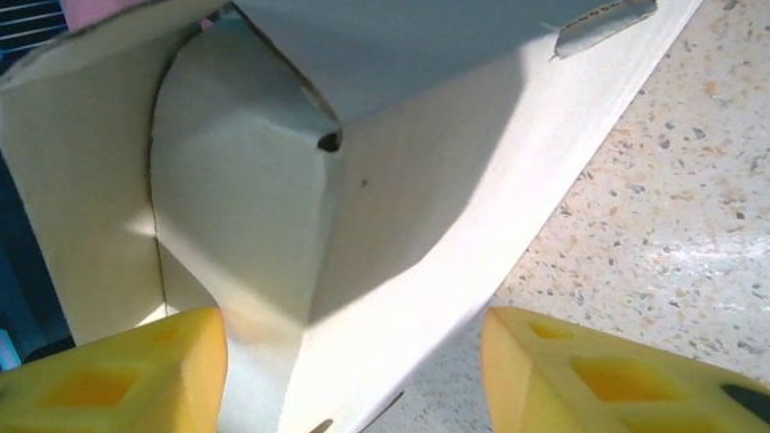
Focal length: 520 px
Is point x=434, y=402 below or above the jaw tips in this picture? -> below
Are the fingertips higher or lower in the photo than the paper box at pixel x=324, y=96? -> lower
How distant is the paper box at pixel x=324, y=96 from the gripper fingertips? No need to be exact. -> ~5cm
